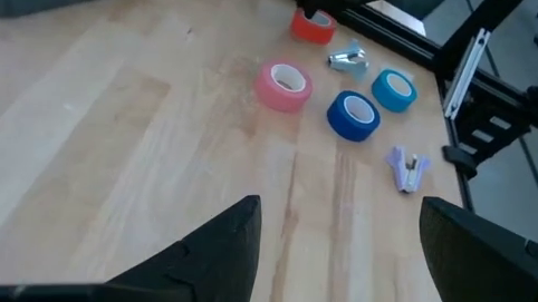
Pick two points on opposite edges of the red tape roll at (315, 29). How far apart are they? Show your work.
Actual span ~ 6.1 cm
Opposite edges: (292, 18), (334, 32)
Span in pixels = sqrt((334 - 292)**2 + (32 - 18)**2) = 44 px
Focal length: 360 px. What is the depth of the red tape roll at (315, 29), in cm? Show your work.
Depth = focal length * actual span / span in pixels = 360 * 6.1 / 44 = 49.9 cm
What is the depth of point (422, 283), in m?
0.352
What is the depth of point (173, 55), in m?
0.383
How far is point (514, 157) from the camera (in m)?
2.450
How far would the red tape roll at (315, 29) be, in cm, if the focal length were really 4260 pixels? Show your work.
Depth = focal length * actual span / span in pixels = 4260 * 6.1 / 44 = 590.6 cm
